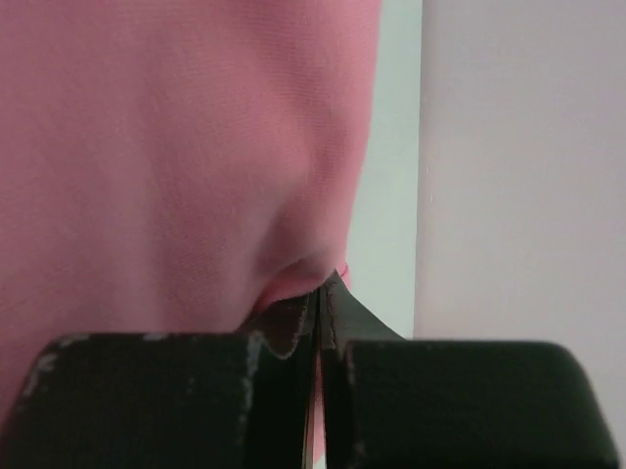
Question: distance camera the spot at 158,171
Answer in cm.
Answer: Maybe 9.3cm.

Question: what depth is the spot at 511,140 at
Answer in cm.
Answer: About 20.6cm from the camera.

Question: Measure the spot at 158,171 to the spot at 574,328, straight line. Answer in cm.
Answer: Estimated: 28.2cm.

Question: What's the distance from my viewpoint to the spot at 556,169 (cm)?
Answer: Depth: 20.1cm.

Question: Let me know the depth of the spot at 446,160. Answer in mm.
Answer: Around 238mm.

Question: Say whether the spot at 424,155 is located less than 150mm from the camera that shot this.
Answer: No

